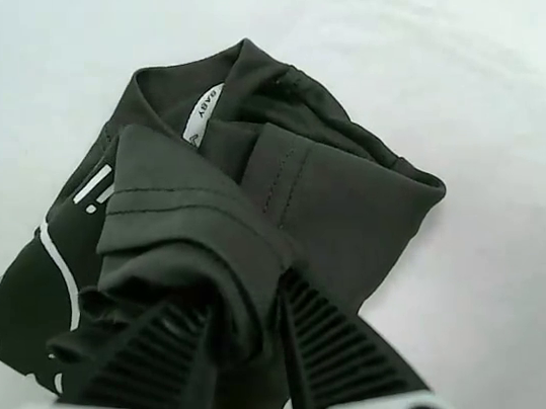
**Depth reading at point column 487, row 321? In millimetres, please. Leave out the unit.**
195

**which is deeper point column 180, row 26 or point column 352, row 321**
point column 180, row 26

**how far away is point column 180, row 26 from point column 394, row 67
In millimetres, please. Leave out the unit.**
88

